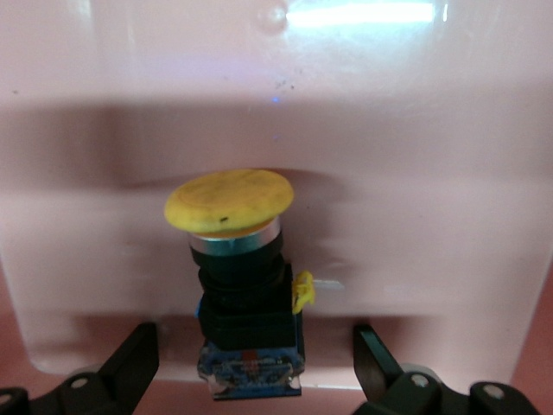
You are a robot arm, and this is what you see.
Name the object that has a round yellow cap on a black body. It is a push-button switch.
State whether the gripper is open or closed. It is open.
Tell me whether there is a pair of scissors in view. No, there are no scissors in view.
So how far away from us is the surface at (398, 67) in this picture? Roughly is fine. 11 cm.
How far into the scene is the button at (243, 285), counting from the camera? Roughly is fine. 10 cm.
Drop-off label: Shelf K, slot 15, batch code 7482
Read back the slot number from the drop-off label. Slot 15
